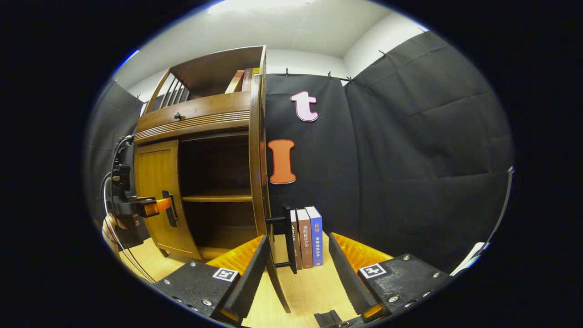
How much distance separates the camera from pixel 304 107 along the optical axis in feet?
3.352

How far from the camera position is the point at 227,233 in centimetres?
70.7

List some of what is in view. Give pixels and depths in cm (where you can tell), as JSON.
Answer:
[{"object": "light wooden floor", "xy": [309, 291]}, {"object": "black cloth wall", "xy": [410, 159], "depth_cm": 61.0}]

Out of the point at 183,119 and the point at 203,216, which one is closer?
the point at 183,119

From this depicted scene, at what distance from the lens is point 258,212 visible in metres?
0.142

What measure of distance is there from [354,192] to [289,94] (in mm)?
982

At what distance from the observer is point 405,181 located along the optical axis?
2.079 feet

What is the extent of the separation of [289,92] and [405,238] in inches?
55.71

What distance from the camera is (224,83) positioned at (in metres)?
0.787

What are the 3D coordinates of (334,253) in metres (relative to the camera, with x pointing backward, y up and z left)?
(-0.112, -0.092, -0.040)

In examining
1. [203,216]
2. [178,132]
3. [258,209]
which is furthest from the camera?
[203,216]

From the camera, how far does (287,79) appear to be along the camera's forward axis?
105.5cm

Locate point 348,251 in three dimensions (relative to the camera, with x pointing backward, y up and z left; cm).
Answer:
(-10.1, -8.3, -4.9)

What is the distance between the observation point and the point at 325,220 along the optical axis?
0.971m

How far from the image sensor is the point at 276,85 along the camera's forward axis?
3.382ft

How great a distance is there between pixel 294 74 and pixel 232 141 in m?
1.017

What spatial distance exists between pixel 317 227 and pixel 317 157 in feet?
2.010

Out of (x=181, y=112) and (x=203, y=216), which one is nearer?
(x=181, y=112)
